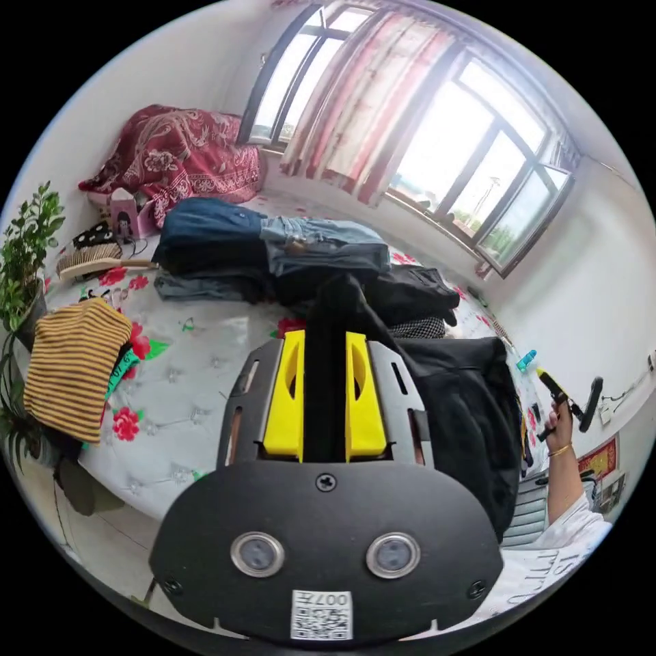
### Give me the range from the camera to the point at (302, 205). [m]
1.57 meters

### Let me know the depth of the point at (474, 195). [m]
1.53 meters

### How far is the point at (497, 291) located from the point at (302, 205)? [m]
2.54 meters

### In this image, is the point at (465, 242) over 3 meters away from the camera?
nope

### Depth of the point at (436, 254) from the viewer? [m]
1.88 meters

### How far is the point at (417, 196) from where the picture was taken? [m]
1.72 meters

